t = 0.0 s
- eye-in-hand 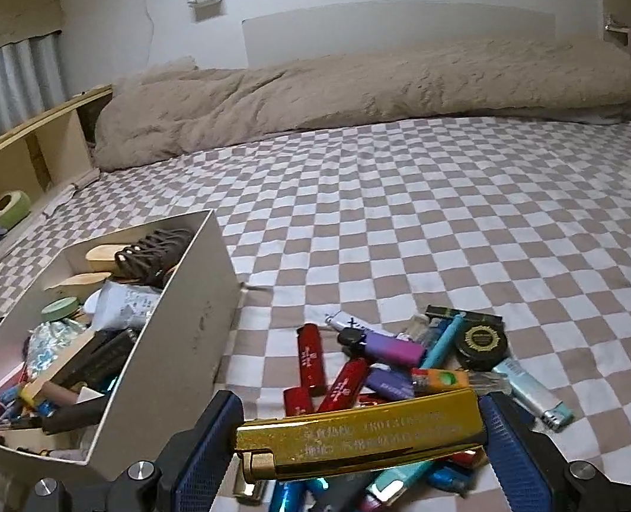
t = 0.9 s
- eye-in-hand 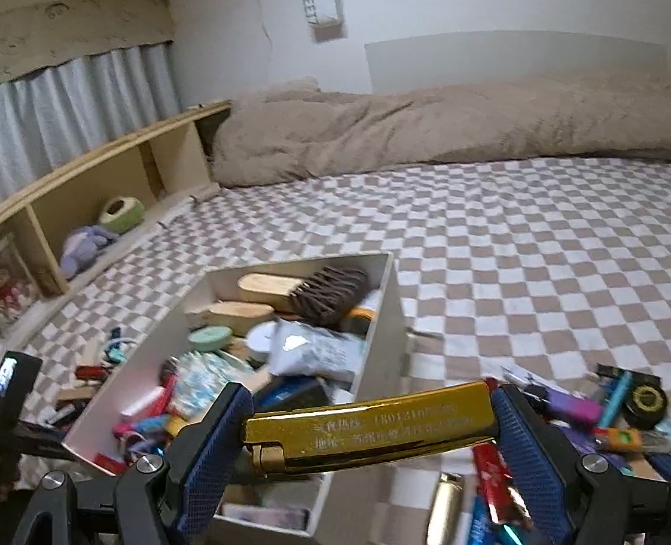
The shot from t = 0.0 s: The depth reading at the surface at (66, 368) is 26.3cm.
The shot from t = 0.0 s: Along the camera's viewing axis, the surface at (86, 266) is 45.0cm out.
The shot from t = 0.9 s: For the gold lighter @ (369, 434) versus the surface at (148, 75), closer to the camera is the gold lighter @ (369, 434).
